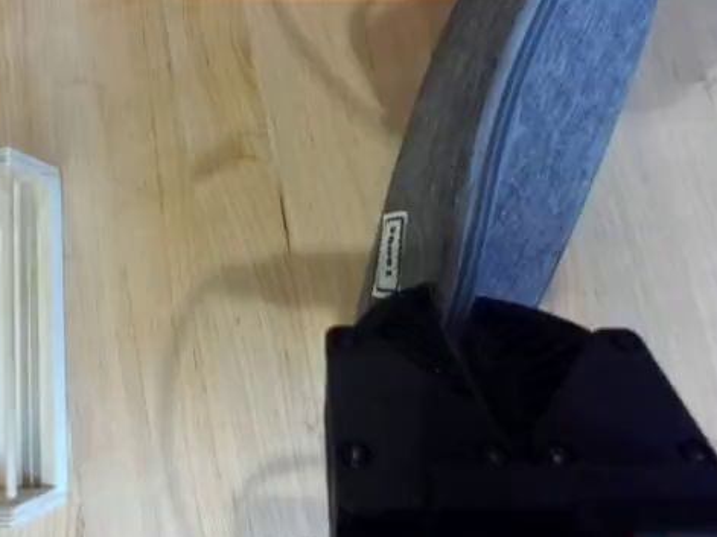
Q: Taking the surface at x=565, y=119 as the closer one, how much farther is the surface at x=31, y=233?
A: Around 2.6 inches.
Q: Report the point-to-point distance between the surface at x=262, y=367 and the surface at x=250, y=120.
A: Around 5.2 inches.
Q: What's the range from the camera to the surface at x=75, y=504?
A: Around 11.3 inches.
